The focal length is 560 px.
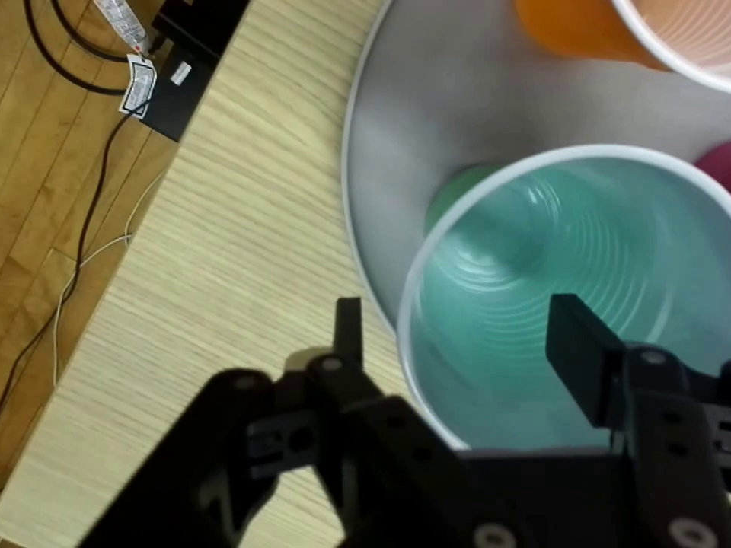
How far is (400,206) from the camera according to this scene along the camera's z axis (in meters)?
0.25

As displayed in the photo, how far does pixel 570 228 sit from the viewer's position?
23.4 cm

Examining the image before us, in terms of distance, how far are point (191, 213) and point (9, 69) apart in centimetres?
87.4

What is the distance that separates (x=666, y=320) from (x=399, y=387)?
0.434 feet

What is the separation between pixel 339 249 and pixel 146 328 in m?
0.10

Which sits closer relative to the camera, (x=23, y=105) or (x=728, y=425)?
(x=728, y=425)

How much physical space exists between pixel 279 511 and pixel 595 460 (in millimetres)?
245

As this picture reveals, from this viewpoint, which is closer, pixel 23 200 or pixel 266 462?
pixel 266 462

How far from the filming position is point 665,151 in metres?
0.25

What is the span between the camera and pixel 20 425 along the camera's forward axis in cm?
109.0

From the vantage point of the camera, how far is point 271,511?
0.988 ft

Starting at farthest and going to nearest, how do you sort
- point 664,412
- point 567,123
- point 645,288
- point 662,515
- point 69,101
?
point 69,101 → point 567,123 → point 645,288 → point 664,412 → point 662,515

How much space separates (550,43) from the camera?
0.22 meters

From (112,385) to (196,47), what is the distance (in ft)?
2.12

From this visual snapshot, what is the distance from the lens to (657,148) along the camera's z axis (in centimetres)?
24.7

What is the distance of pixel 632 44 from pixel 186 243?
0.639 feet

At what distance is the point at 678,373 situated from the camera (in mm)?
115

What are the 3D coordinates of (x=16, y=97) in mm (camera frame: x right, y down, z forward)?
(-580, -293, 910)

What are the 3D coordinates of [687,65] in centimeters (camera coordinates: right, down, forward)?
(7.1, -4.6, 12.4)

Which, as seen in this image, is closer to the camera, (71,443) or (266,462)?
(266,462)

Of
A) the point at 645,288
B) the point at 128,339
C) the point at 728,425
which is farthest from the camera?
the point at 128,339

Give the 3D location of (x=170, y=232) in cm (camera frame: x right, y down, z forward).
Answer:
(-9.0, -1.9, 25.4)

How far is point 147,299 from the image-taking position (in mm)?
263
